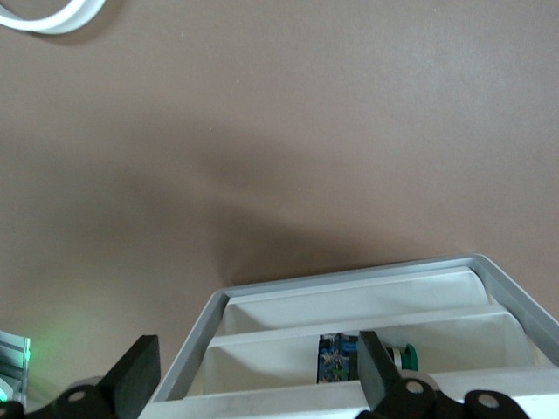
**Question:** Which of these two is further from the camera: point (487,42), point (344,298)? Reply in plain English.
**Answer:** From the camera's viewpoint, the farther of point (487,42) and point (344,298) is point (344,298).

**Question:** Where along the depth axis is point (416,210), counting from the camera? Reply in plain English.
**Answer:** From the lens, point (416,210) is about 33.0 cm away.

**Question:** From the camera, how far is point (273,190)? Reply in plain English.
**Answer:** The camera is separated from point (273,190) by 34.1 cm.

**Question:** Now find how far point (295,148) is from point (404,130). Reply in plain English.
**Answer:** The direct distance between point (404,130) and point (295,148) works out to 10.1 cm.

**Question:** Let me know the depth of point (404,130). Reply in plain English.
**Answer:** The distance between the lens and point (404,130) is 30.7 cm.

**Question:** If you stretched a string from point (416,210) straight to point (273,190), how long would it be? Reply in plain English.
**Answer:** The straight-line distance between point (416,210) and point (273,190) is 14.1 cm.

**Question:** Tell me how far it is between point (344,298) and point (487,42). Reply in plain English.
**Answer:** The distance separating point (344,298) and point (487,42) is roughly 26.1 cm.

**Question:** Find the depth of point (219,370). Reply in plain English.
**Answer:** The z-distance from the camera to point (219,370) is 29.4 cm.

